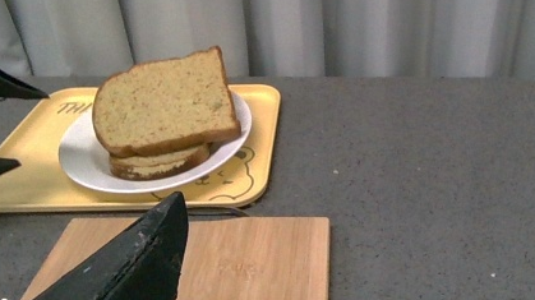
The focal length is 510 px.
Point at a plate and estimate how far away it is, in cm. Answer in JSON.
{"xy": [83, 158], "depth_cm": 52.0}
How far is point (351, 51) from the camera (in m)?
0.75
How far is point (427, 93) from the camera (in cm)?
69.9
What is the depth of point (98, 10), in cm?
68.2
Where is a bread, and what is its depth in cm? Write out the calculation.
Position in the image: (157, 107)
Edges: (93, 122), (229, 91)
Span in pixels = sqrt((229 - 93)**2 + (122 - 91)**2) = 139 px
Real span ~ 13.6 cm
Distance from the camera = focal length * real span / span in pixels = 510 * 13.6 / 139 = 49.9 cm
